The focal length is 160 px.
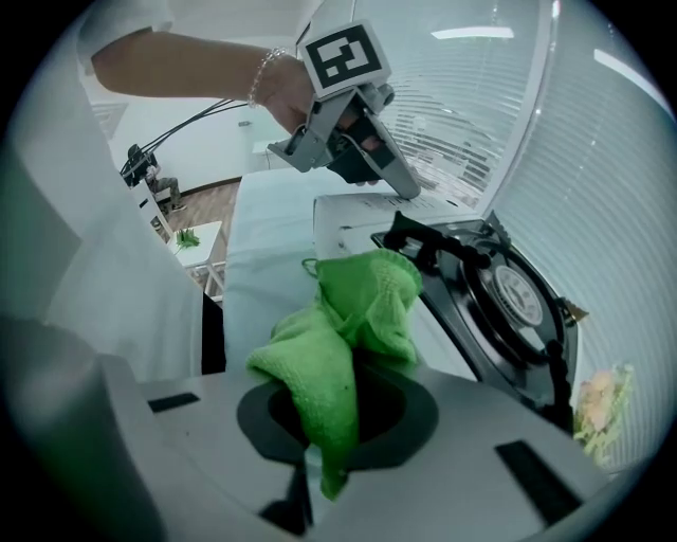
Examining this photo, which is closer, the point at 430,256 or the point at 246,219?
the point at 430,256

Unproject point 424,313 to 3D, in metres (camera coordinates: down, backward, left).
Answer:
(0.025, -0.087, -0.050)

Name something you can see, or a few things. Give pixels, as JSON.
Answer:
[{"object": "portable stove", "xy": [498, 303]}]

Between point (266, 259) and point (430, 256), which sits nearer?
point (430, 256)

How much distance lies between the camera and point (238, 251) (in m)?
0.211

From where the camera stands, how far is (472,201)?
1.240 ft

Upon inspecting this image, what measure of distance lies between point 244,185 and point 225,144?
9.204 ft

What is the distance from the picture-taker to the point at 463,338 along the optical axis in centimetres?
7.4

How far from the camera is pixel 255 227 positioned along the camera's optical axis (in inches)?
9.99

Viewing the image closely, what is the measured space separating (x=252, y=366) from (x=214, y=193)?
3349mm

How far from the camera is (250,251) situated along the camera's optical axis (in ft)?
0.697

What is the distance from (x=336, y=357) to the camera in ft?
0.263

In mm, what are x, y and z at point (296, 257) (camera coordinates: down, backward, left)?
(-18, -212, 60)

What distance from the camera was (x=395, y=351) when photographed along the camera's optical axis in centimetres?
8.2

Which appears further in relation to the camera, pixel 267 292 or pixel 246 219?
pixel 246 219

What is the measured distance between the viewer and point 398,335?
84mm

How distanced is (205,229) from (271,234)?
0.993 meters

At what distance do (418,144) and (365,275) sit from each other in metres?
0.698
